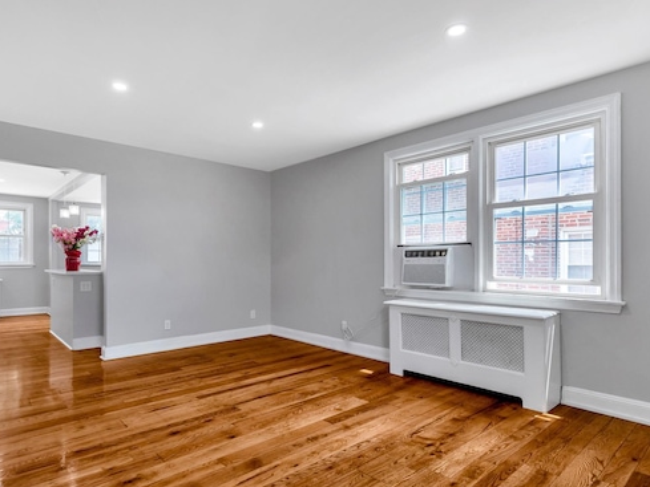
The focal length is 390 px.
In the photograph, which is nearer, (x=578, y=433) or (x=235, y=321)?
(x=578, y=433)

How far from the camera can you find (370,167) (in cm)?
455

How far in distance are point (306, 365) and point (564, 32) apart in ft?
11.2

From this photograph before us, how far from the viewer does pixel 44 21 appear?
6.84ft

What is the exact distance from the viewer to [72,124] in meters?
3.68

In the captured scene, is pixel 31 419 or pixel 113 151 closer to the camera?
pixel 31 419

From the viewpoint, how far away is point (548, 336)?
2993mm

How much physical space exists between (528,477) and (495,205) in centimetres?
220

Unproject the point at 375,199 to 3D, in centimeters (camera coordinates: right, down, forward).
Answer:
(55, -49, 448)

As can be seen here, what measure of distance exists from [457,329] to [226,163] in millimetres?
3630

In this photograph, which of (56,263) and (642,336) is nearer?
(642,336)

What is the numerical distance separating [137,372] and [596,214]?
13.7 feet

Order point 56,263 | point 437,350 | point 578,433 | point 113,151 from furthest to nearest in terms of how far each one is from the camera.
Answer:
point 56,263, point 113,151, point 437,350, point 578,433

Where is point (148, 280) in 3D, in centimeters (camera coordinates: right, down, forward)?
(-213, 45, 455)

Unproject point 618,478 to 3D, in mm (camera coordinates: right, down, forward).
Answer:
(1473, 1191, 2076)

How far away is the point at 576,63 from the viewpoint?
9.24ft

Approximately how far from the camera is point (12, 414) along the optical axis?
2.62m

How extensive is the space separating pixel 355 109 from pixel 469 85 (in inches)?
36.8

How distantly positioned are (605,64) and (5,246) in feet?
31.6

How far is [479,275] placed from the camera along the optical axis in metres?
3.64

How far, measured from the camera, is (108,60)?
252 centimetres

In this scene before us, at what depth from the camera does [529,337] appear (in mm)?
2997

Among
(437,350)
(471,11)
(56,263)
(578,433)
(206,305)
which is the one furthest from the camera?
(56,263)
